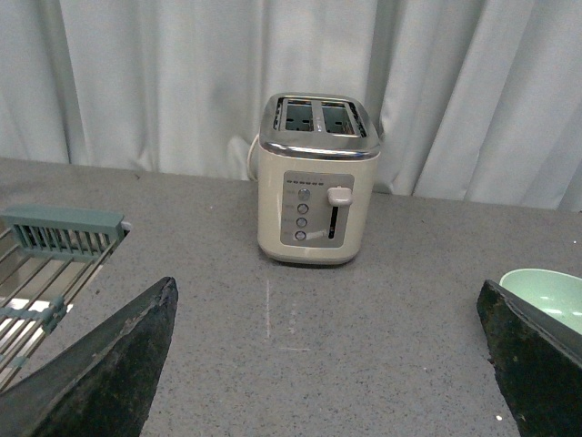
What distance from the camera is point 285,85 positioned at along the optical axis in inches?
25.08

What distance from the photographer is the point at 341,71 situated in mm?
607

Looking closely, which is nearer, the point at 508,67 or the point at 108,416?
the point at 108,416

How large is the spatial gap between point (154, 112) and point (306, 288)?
0.464 m

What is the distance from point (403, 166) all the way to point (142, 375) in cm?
67.0

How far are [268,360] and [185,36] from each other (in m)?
0.532

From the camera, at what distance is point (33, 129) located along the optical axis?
2.361 ft

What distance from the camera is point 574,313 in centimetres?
44.5

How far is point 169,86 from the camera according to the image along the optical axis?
0.655m

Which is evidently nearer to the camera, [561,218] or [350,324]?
[350,324]

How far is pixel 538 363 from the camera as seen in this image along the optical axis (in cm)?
7.7

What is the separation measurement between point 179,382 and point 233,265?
18.9 centimetres

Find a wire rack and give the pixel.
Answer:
(51, 259)

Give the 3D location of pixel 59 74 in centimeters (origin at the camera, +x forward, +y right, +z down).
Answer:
(67.4, -43.3, -28.0)

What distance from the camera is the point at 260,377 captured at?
36.8cm

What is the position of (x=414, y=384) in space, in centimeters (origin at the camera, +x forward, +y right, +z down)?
(37.0, 12.7, 16.5)

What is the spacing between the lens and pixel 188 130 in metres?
0.703

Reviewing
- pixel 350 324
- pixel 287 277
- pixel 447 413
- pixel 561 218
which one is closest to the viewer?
pixel 447 413
